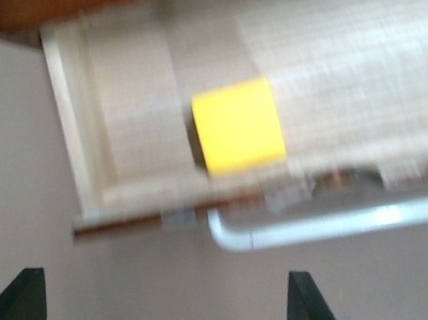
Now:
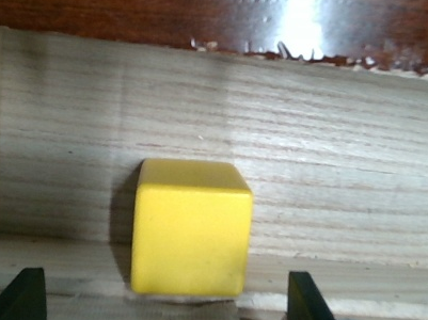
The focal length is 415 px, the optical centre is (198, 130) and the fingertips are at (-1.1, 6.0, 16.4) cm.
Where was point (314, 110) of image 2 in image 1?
[307, 18]
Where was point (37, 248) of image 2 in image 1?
[146, 177]
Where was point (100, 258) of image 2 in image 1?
[189, 171]
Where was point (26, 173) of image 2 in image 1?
[126, 132]
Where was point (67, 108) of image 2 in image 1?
[139, 81]
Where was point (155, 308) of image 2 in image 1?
[229, 183]
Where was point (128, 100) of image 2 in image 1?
[176, 59]
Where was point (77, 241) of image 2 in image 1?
[172, 167]
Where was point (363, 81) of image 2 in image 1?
out of view
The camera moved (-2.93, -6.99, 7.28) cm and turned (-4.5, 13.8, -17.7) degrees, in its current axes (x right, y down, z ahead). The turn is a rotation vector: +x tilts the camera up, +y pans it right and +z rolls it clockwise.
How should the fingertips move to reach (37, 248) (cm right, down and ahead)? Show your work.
Match in image 1: (146, 177)
Lens distortion: small
Without the rotation = (146, 177) rotated by (4.5, -13.8, 17.7) degrees = (33, 111)
Shift in y = 111 - 248 = -137 px
Pixels from centre = 111 - 130 = -19 px
Depth = (focal length * move down - pixels from centre * move ahead) / shift = (415 * (-6.99) - (-19) * 7.28) / (-137) = (-2900.85 - (-138.32)) / (-137) = -2762.53 / (-137) = 20.2 cm
Right of the camera = (x - centre x) * depth / focal length = (37 - 198) * 20.2 / 415 = -7.8 cm
Down from the camera = (y - centre y) * depth / focal length = (248 - 130) * 20.2 / 415 = 5.7 cm
From the fingertips = (right, down, depth) - fingertips = (-7.8, 5.7, 20.2) - (-1.1, 6.0, 16.4) = (-6.7, -0.3, 3.8) cm
If I closed now, would that point be between the fingertips? no
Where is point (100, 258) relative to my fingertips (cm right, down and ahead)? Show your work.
Match in image 1: (189, 171)
Lens distortion: small
Without the rotation = (189, 171) rotated by (4.5, -13.8, 17.7) degrees = (81, 119)
Shift in y = 119 - 258 = -139 px
Pixels from centre = 119 - 130 = -11 px
Depth = (focal length * move down - pixels from centre * move ahead) / shift = (415 * (-6.99) - (-11) * 7.28) / (-139) = (-2900.85 - (-80.08)) / (-139) = -2820.77 / (-139) = 20.3 cm
Right of the camera = (x - centre x) * depth / focal length = (100 - 198) * 20.3 / 415 = -4.8 cm
Down from the camera = (y - centre y) * depth / focal length = (258 - 130) * 20.3 / 415 = 6.3 cm
From the fingertips = (right, down, depth) - fingertips = (-4.8, 6.3, 20.3) - (-1.1, 6.0, 16.4) = (-3.7, 0.3, 3.9) cm
If I closed now, would that point be between the fingertips? no
